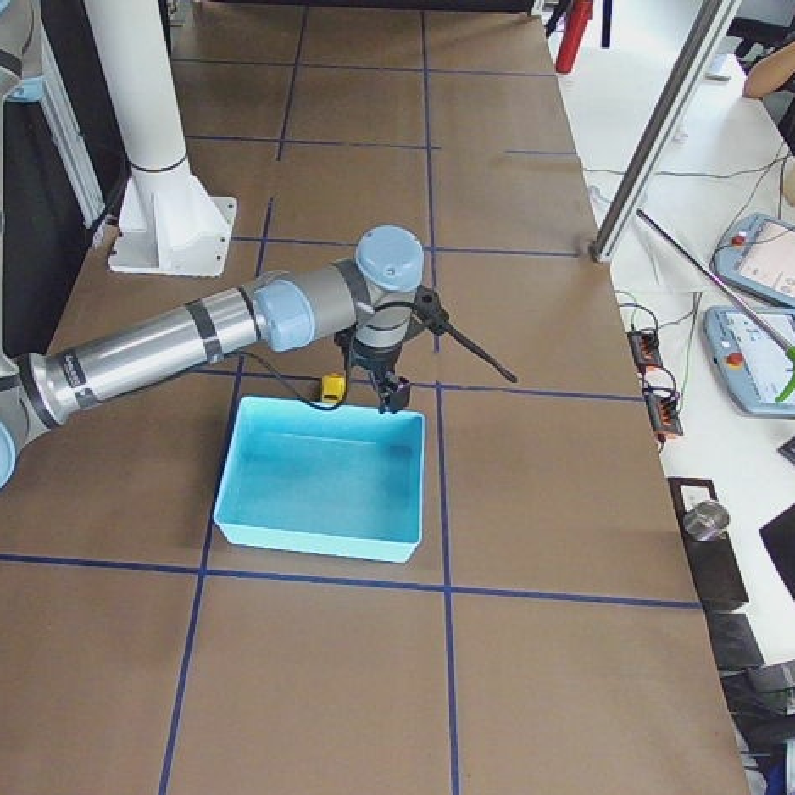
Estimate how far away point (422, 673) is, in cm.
93.4
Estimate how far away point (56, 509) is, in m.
1.087
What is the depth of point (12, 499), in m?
1.094
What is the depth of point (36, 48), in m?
0.679
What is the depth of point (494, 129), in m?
1.764
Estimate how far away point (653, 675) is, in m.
0.932
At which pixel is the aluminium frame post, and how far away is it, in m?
(707, 29), 1.025 m
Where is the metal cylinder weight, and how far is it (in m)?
(709, 519), 1.092 m
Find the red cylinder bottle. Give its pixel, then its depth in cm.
(577, 26), 202.1 cm
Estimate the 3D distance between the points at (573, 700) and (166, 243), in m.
1.164
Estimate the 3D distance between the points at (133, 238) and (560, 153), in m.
1.142
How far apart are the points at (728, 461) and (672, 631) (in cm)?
46.6
